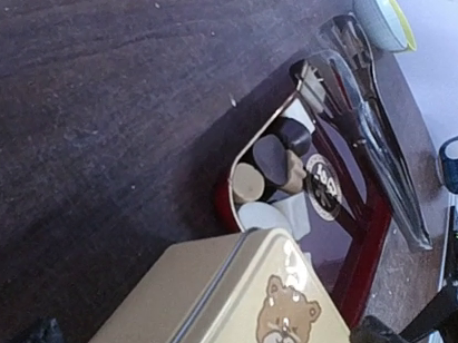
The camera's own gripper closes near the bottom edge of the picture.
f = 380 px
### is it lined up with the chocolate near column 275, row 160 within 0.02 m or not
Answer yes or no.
no

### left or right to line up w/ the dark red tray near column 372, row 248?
Right, I think.

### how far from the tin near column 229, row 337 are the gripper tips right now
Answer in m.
0.023 m away.

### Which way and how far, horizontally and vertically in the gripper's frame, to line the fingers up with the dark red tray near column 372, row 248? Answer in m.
It's 0.148 m right and 0.123 m down.

